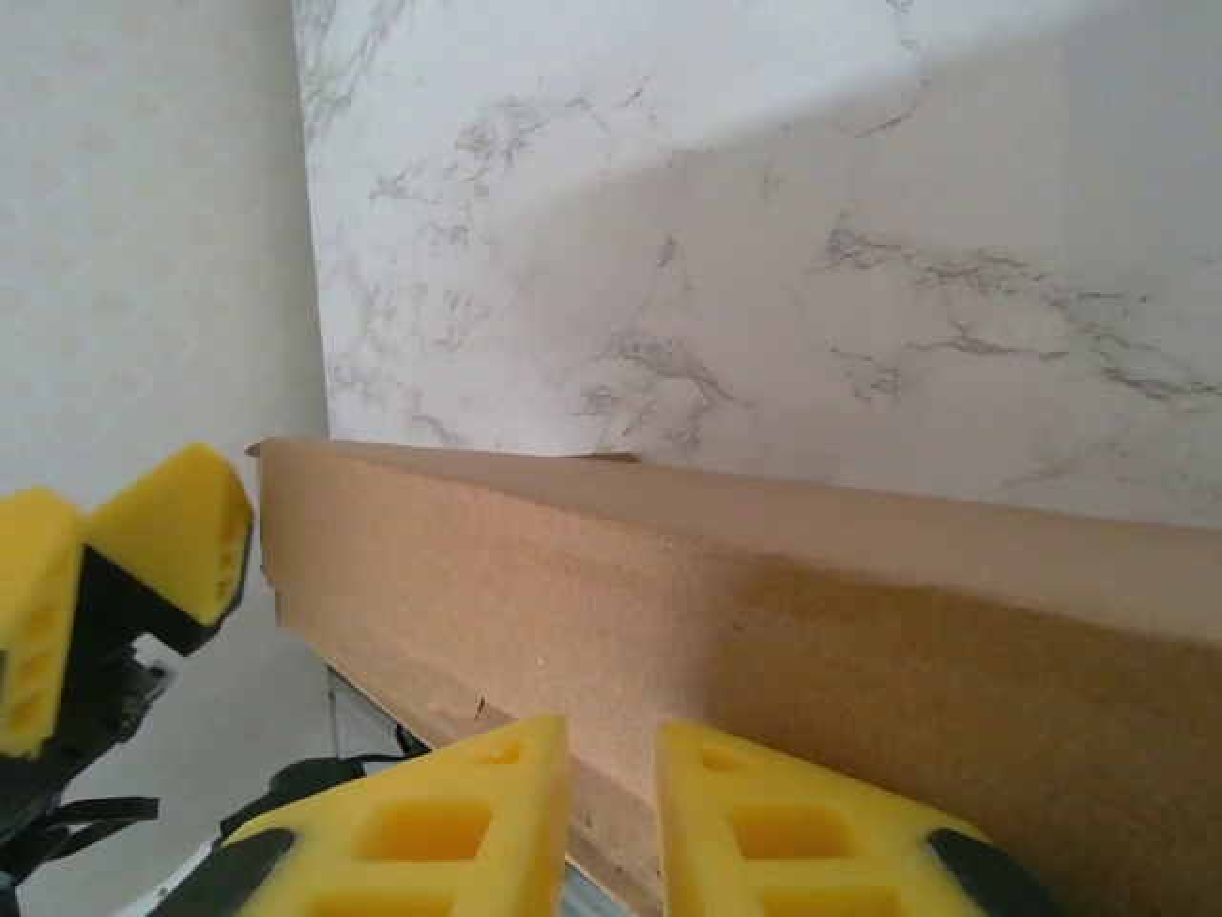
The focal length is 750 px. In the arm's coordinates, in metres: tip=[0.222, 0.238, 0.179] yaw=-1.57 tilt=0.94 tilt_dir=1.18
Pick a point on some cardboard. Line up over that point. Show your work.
Cardboard: pixel (1007, 667)
Where the gripper would land: (1120, 555)
Error right in the picture ≈ 0.040 m, after correcting for the viewing angle (in raw pixels, the point is left of the landing spot)
Error up in the picture ≈ 0.021 m, after correcting for the viewing angle (in raw pixels, the point is below the landing spot)
Picture right, in the arm's axes = (cos(yaw), sin(yaw)) = (cos(-1.57), sin(-1.57)) = (0.001, -1.000)
Picture up, in the arm's axes = (-sin(yaw), cos(yaw)) = (1.000, 0.001)
Move = error right · picture right + error up · picture up = 0.040 · (0.001, -1.000) + 0.021 · (1.000, 0.001) = (0.021, -0.040) m
New position = tip + move = (0.222, 0.238) + (0.021, -0.040) = (0.243, 0.198) m
Length of the move = √(0.021² + (-0.040)²) = 0.045 m
Already lined up (within 0.02 m)? 0.045 ≥ 0.02, so no
